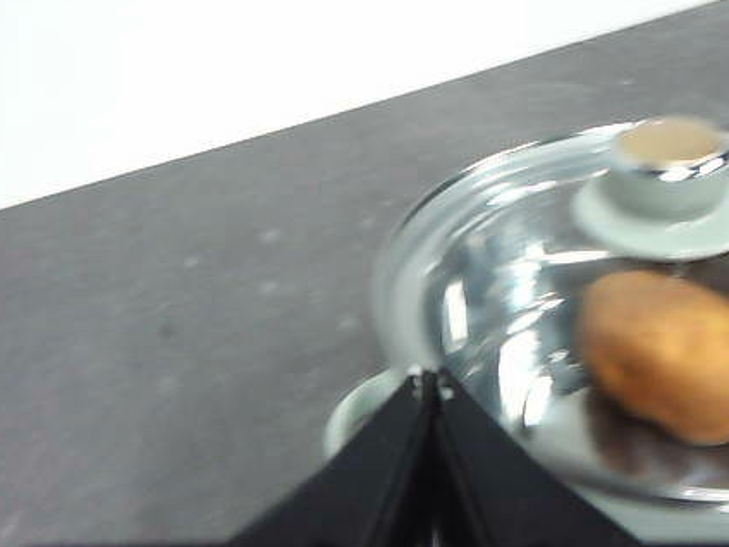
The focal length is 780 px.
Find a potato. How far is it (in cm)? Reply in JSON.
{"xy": [671, 348], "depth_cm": 33.6}
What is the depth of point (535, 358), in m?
0.412
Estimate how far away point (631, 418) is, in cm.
39.6
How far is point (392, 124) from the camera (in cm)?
77.4
